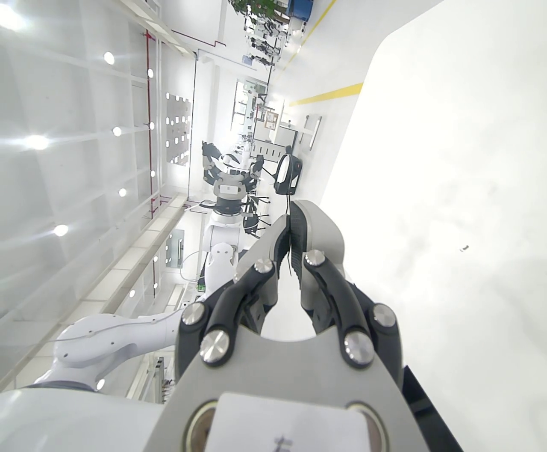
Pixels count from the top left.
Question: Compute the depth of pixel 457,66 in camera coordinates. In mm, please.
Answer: About 314 millimeters from the camera.

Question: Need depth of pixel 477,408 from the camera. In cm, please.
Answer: Its depth is about 22.4 centimeters.

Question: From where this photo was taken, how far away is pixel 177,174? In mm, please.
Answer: Looks like 7369 millimeters.

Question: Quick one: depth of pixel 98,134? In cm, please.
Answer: I'd say 482.6 centimeters.

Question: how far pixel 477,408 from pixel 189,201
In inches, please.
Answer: Around 331.9 inches, point to point.

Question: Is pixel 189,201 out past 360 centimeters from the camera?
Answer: Yes.

